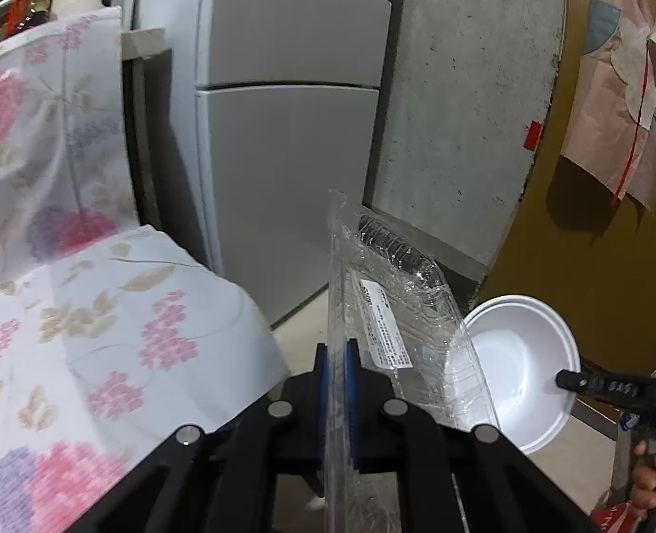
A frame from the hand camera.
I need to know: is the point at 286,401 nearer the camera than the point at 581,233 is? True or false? True
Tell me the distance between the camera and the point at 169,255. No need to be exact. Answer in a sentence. The photo places the point at 169,255 at a depth of 27 cm.
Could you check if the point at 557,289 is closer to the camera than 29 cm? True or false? False
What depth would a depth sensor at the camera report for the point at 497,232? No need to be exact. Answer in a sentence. Measured from the camera, the point at 497,232 is 73 cm away.
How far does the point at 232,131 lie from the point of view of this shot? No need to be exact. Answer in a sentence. The photo places the point at 232,131 at a depth of 41 cm.
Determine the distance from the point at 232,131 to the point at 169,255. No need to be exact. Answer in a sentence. The Euclidean distance from the point at 232,131 to the point at 169,255 measures 25 cm.
